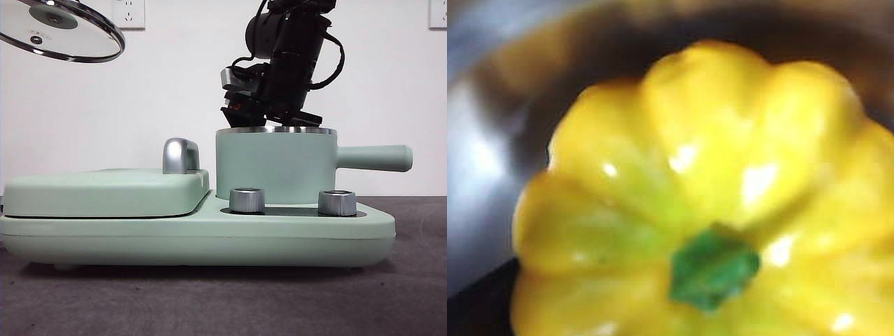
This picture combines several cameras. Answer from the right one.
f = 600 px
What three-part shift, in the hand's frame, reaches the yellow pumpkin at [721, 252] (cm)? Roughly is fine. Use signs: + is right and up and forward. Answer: (0, 2, -2)
